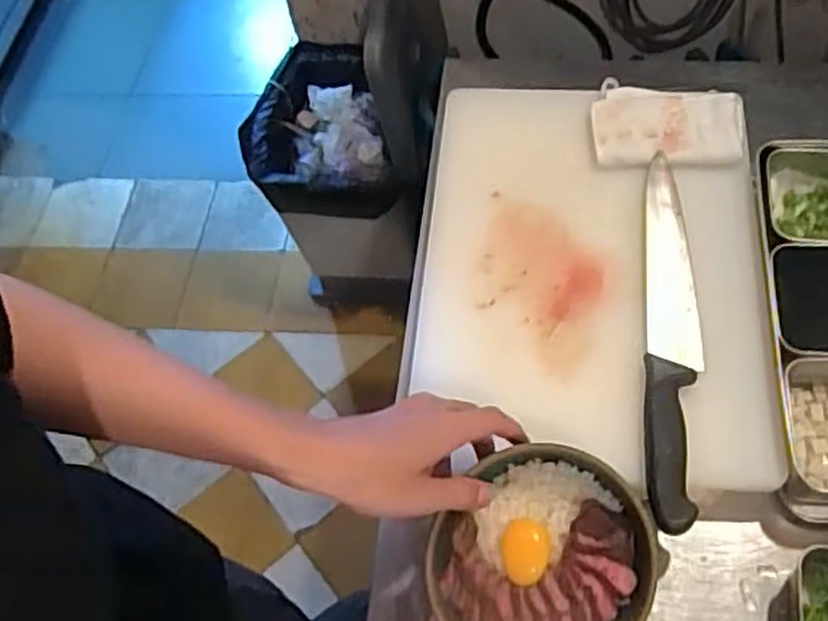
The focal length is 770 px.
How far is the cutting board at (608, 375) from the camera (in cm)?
69.5
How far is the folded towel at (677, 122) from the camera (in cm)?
74.9
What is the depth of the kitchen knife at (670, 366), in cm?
64.5
